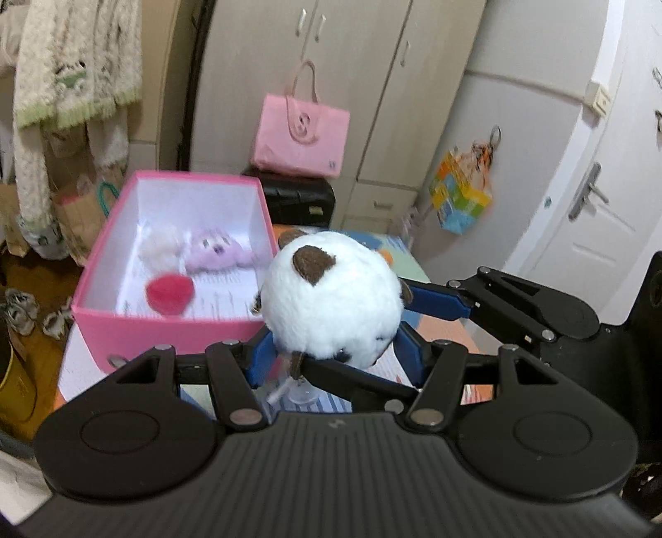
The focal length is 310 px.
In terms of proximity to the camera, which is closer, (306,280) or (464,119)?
(306,280)

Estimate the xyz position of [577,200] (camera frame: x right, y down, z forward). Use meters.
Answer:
(0.804, -0.180, 0.771)

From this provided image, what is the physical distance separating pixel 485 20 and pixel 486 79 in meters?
0.34

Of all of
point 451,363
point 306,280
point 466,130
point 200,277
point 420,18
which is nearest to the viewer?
point 451,363

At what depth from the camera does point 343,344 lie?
12.3 centimetres

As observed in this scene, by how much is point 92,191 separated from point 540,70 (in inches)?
63.09

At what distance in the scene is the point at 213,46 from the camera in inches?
32.24

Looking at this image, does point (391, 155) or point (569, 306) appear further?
point (391, 155)

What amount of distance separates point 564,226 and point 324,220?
86.4 centimetres

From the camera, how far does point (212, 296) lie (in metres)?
0.39

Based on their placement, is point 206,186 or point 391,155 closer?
point 206,186

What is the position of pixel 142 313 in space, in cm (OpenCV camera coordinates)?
(-23.7, 7.2, 32.3)

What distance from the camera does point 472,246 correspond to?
106.8cm

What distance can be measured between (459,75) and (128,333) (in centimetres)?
142.3

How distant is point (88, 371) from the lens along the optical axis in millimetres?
235

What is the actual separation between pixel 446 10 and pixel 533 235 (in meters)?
0.95

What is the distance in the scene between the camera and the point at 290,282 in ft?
0.43

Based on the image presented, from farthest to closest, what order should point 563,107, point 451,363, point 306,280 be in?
point 563,107, point 306,280, point 451,363

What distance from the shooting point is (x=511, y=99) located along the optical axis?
0.88 m

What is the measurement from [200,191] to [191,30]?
1060 millimetres

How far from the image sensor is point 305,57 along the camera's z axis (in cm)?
93.4

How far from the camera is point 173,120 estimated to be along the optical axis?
110.7 centimetres

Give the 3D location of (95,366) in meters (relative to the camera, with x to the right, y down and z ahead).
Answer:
(-0.258, 0.120, 0.243)
